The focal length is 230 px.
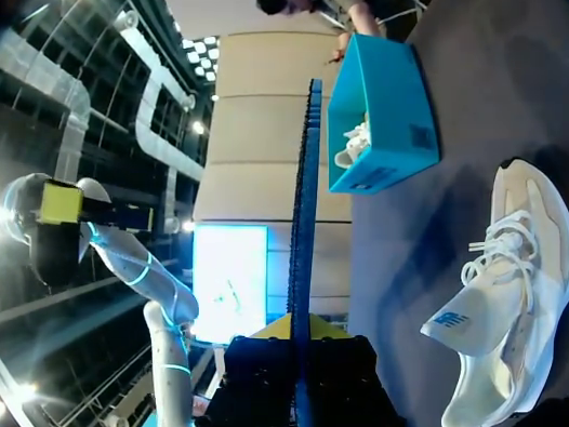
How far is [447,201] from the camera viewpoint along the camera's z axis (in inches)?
12.44

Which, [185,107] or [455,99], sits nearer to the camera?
[455,99]

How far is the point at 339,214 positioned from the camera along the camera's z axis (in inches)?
79.11

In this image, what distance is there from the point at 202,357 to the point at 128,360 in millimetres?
2430

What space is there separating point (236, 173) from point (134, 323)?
5153 mm

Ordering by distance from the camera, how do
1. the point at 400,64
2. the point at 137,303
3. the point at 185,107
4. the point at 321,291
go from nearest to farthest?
1. the point at 400,64
2. the point at 321,291
3. the point at 137,303
4. the point at 185,107

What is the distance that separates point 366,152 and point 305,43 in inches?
98.68

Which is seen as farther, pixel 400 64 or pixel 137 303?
pixel 137 303

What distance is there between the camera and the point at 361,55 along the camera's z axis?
1.150 feet

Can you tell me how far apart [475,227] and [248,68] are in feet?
8.628

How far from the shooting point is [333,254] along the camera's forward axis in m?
1.993

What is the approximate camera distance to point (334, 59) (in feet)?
3.615

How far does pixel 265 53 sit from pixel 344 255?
2.335 meters

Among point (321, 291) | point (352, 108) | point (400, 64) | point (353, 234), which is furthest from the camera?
point (321, 291)

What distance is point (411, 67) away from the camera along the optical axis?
35.3cm

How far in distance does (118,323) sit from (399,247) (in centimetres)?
588.7

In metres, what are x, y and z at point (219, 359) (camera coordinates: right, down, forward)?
(-0.796, 1.667, 2.171)

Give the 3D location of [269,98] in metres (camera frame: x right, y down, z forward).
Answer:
(-0.177, -1.264, 2.282)

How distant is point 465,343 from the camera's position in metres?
0.089

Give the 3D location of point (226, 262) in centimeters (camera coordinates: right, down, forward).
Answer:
(-48.7, 39.9, 182.8)

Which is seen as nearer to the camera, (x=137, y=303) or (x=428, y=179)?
(x=428, y=179)

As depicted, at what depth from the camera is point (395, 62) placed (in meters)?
0.353

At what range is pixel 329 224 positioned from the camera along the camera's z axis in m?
1.991
